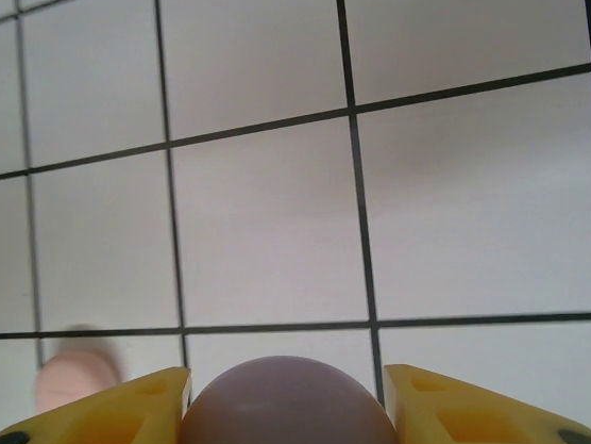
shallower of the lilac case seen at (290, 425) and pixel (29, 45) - The lilac case seen at (290, 425)
